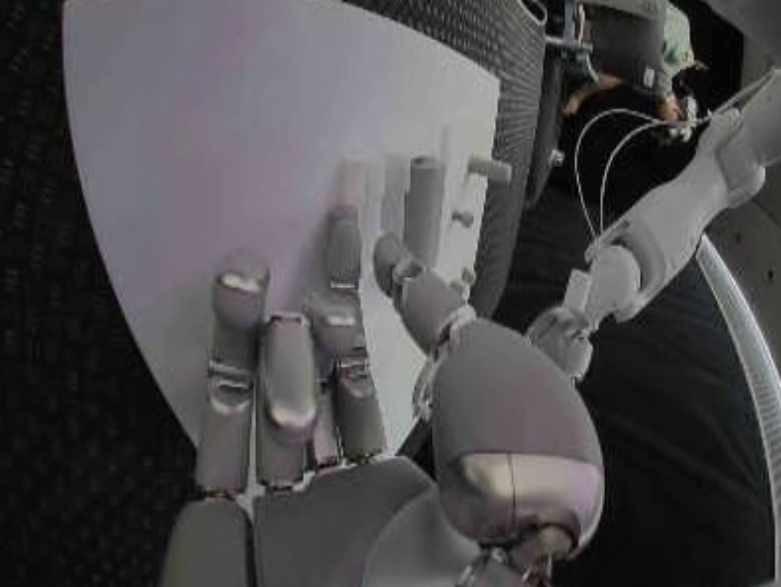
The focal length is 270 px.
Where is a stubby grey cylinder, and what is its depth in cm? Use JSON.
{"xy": [425, 197], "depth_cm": 15.6}
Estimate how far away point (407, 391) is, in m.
0.316
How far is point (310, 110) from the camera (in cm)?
10.6
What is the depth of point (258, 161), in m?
0.096
